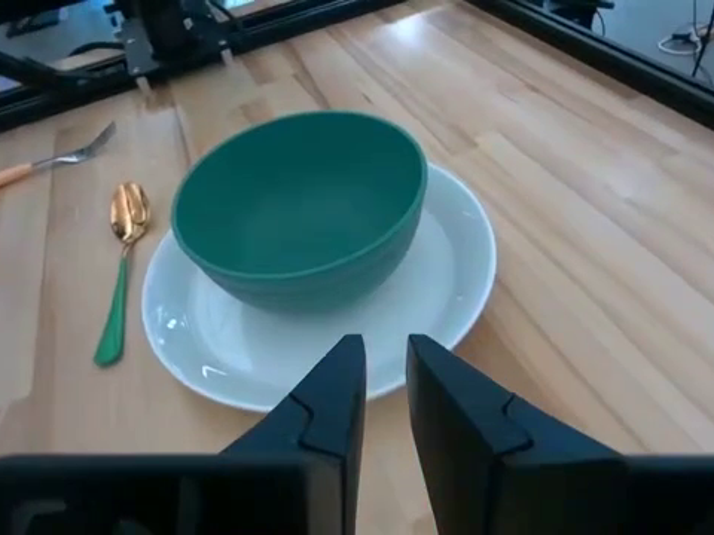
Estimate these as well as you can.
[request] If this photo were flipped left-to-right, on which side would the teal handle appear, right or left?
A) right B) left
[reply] A
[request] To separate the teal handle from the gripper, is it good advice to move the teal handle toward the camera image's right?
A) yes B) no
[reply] B
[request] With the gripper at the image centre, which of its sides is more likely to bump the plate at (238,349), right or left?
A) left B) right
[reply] A
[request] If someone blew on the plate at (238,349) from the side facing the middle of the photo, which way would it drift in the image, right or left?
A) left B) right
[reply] A
